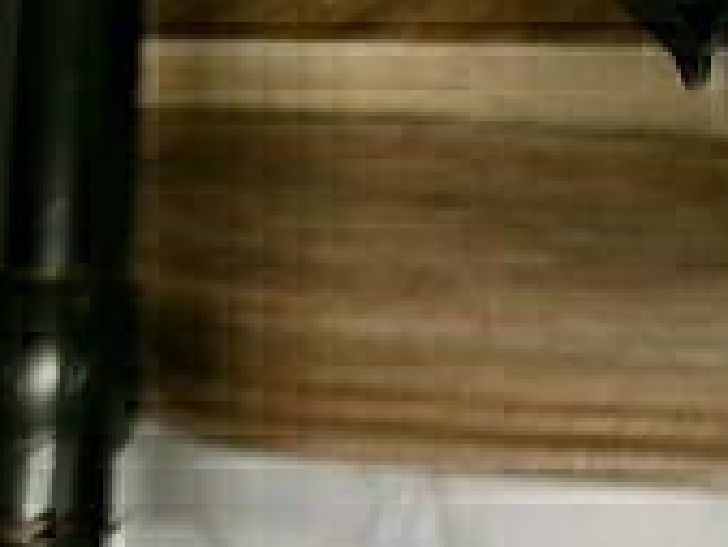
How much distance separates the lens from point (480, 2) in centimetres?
28.5

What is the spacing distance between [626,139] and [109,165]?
0.107m

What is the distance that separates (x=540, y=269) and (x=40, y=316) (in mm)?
103

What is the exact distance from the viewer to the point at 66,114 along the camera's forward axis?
23.1 cm

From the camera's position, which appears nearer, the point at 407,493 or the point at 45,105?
the point at 45,105

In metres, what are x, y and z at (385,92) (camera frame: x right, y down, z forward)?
(0.005, -0.039, 0.288)

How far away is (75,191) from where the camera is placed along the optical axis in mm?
230

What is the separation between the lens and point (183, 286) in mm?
295

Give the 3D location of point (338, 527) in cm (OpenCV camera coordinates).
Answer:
(-0.6, 5.6, 29.4)

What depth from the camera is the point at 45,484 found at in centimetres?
22.2

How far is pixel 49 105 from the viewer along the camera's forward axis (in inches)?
9.09

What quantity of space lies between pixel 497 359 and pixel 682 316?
3.9 cm

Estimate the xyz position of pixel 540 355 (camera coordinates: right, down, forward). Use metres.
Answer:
(0.037, 0.017, 0.274)

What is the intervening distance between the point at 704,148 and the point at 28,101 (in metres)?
0.132

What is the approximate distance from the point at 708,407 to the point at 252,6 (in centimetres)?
13.2

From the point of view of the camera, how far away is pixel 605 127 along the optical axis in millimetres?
275

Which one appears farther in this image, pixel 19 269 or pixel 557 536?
pixel 557 536

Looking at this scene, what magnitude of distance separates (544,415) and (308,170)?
7.4cm

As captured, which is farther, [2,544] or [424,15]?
[424,15]

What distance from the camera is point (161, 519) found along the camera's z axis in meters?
0.303

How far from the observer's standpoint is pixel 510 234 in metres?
0.278
